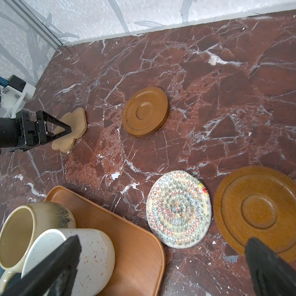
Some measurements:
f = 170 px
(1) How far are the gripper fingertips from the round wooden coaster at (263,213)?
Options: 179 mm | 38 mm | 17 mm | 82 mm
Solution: 179 mm
